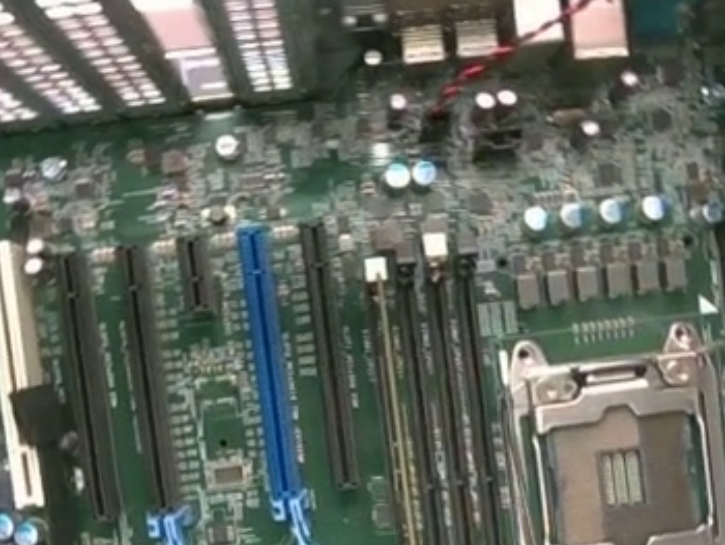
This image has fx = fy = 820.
Distance from camera: which is greater, the surface at (249, 483) or the surface at (44, 32)?
1: the surface at (249, 483)
2: the surface at (44, 32)
1
Quick one: depth of the surface at (38, 71)?
1: 235 millimeters
2: 460 millimeters
3: 120 millimeters
4: 62 millimeters
1
Depth to the surface at (230, 237), please.
1: 282 millimeters
2: 103 millimeters
3: 467 millimeters
4: 170 millimeters
1
What's the distance to the surface at (218, 156) from the camera position?
1: 285 millimeters
2: 620 millimeters
1
What's the range from the camera to the surface at (30, 400)?
1: 683 millimeters
2: 417 millimeters
3: 255 millimeters
3
